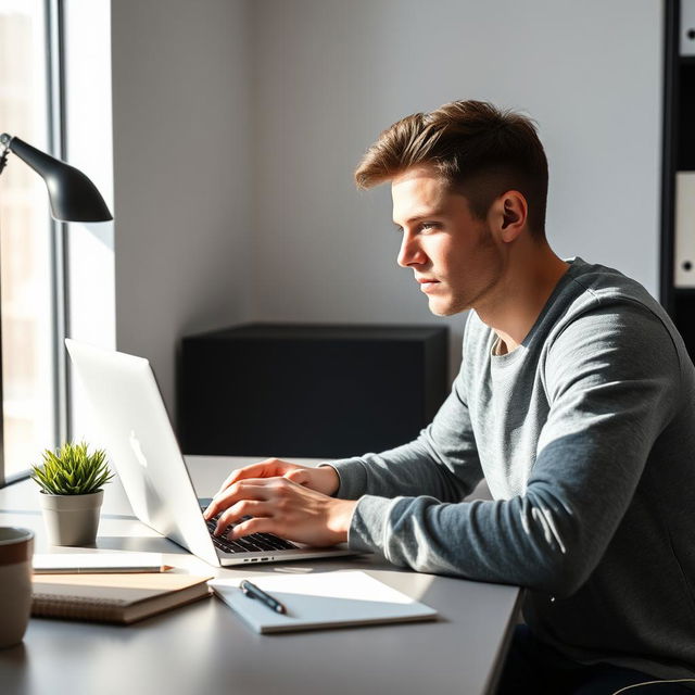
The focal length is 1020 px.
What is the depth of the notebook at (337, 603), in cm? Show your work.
Edges: (211, 581), (436, 617)
True span across the line of sight ≈ 23.1 cm
Span in the image = √((436 − 211)² + (617 − 581)²) = 228 px
Distance from the camera = focal length × true span ÷ span in the image = 1020 × 23.1 ÷ 228 = 103.3 cm
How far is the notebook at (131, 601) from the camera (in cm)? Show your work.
Edges: (32, 597), (210, 594)
True span across the line of sight ≈ 18.0 cm
Span in the image = √((210 − 32)² + (597 − 594)²) = 178 px
Distance from the camera = focal length × true span ÷ span in the image = 1020 × 18.0 ÷ 178 = 103.1 cm
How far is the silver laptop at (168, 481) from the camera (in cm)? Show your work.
Edges: (66, 338), (302, 560)
True span across the line of sight ≈ 38.7 cm
Span in the image = √((302 − 66)² + (560 − 338)²) = 324 px
Distance from the camera = focal length × true span ÷ span in the image = 1020 × 38.7 ÷ 324 = 121.8 cm
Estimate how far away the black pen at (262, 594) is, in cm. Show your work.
Edges: (239, 583), (286, 612)
True span across the line of sight ≈ 5.7 cm
Span in the image = √((286 − 239)² + (612 − 583)²) = 55 px
Distance from the camera = focal length × true span ÷ span in the image = 1020 × 5.7 ÷ 55 = 105.7 cm
